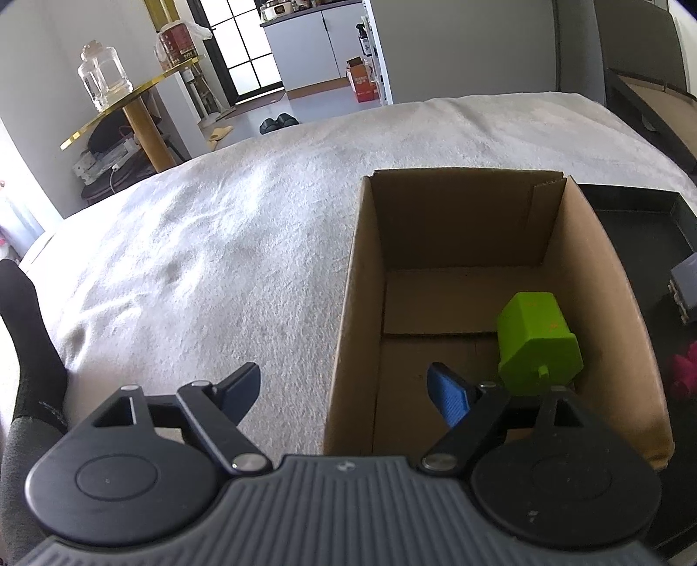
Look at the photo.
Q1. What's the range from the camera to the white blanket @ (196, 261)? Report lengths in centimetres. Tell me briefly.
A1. Along the camera's viewing axis, the white blanket @ (196, 261) is 38.5 centimetres out.

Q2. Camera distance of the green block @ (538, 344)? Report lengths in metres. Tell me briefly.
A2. The green block @ (538, 344) is at a depth of 0.150 metres.

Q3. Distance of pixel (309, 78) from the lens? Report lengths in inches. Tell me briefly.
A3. The depth of pixel (309, 78) is 89.7 inches.

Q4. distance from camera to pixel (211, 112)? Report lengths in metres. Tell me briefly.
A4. In camera coordinates, pixel (211, 112) has a depth of 2.715 metres.

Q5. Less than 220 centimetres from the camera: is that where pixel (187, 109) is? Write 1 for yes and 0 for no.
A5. 1

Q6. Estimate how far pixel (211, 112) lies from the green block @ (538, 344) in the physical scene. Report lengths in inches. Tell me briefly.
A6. The estimated distance from pixel (211, 112) to the green block @ (538, 344) is 135.8 inches.

